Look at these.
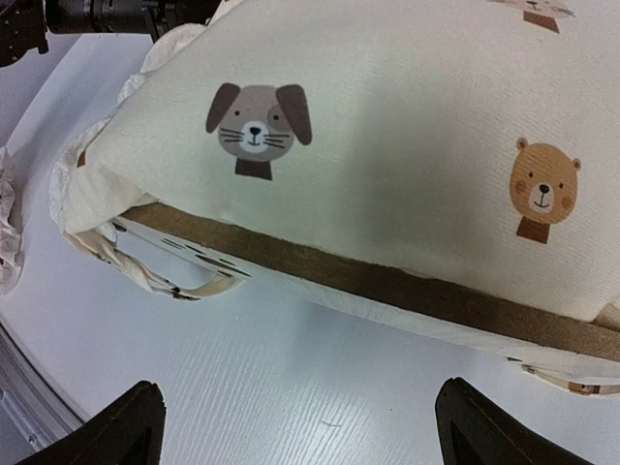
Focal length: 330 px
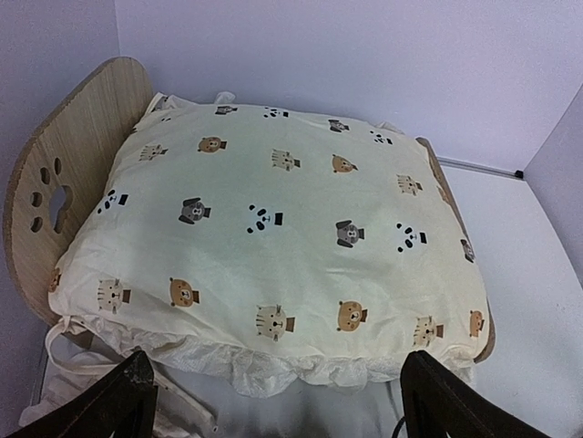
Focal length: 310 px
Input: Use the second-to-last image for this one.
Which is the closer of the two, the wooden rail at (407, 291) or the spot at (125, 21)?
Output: wooden rail at (407, 291)
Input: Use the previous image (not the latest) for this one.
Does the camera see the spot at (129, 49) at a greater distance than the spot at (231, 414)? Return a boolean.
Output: true
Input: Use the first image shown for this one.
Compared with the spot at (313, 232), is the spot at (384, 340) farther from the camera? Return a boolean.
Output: true
